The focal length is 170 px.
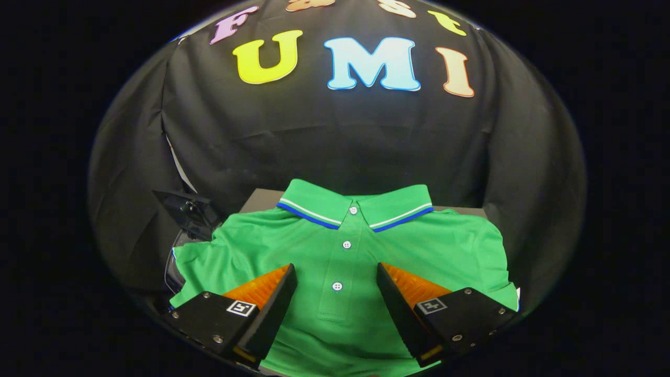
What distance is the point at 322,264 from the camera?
6.17 inches

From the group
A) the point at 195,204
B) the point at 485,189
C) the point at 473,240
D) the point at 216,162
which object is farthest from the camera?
the point at 216,162

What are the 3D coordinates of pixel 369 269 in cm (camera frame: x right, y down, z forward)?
(2.8, 8.2, 15.0)

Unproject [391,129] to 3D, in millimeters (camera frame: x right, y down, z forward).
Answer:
(204, -302, 611)

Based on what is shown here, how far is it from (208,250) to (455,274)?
0.290 metres

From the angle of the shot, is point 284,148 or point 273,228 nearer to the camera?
point 273,228

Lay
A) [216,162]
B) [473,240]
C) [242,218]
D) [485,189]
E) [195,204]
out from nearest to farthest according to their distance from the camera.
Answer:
[473,240], [242,218], [195,204], [485,189], [216,162]

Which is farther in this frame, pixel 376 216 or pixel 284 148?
pixel 284 148

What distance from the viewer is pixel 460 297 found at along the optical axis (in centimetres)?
6.2

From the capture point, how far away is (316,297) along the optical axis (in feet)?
0.422

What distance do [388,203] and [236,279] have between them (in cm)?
20.3

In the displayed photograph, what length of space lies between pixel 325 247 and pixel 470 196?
36.63 inches

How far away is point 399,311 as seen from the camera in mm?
80

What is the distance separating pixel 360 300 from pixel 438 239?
0.117 metres

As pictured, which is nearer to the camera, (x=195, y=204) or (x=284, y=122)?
(x=195, y=204)

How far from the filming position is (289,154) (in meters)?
0.736

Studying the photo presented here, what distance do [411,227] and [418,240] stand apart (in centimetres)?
2.1

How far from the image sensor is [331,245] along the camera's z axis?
175 mm

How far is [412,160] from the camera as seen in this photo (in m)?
0.690

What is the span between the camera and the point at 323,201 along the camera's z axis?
21.7cm

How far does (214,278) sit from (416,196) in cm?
26.7

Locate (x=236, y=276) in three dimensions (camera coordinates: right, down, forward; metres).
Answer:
(-0.108, 0.097, 0.135)

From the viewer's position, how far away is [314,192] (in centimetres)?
22.2
